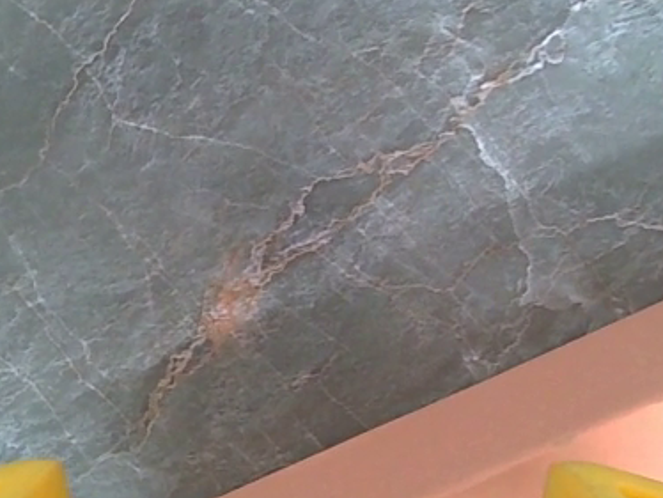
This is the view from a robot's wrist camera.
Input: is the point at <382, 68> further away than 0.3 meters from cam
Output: No.
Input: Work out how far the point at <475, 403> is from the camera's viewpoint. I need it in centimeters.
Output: It's about 13.8 centimeters away.
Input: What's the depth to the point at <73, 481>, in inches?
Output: I'd estimate 5.7 inches.
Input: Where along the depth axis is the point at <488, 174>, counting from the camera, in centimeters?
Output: Looks like 14.6 centimeters.
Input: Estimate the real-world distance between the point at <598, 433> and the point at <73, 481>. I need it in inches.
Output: Looks like 4.1 inches.
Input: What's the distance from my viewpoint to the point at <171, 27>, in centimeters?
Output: Around 13.9 centimeters.
